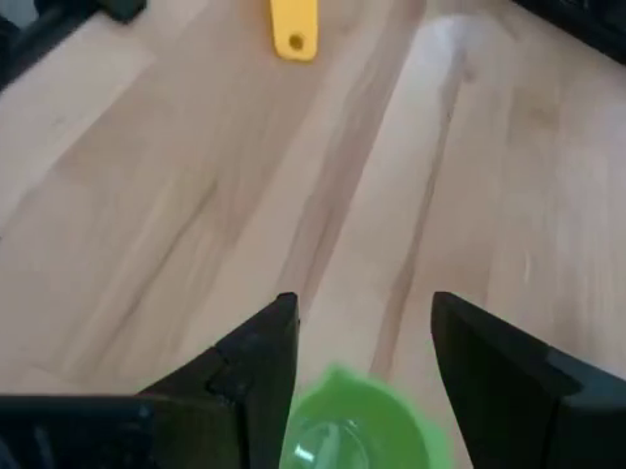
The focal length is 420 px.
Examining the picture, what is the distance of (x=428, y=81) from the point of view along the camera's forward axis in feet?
1.092

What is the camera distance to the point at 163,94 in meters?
0.253

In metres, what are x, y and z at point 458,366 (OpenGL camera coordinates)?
(0.031, -0.028, -0.087)

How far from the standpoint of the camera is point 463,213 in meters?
0.272

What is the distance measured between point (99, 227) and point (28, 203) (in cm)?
3.4

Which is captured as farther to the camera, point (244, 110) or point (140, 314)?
point (244, 110)

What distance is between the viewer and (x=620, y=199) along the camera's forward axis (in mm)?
328

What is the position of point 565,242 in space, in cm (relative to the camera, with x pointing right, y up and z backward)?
(17.4, -0.6, -28.5)

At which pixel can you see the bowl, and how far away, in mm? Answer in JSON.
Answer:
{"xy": [347, 424], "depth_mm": 183}

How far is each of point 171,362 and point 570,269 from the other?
0.252m

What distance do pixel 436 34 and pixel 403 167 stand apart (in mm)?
172

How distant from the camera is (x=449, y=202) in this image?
0.273 m

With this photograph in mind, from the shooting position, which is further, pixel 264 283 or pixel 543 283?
pixel 543 283

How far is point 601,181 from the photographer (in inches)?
13.08

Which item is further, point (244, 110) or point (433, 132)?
point (433, 132)

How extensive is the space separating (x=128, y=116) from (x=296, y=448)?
0.194 metres

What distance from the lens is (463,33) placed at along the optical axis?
38.6 centimetres

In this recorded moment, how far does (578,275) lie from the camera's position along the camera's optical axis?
27.3 centimetres
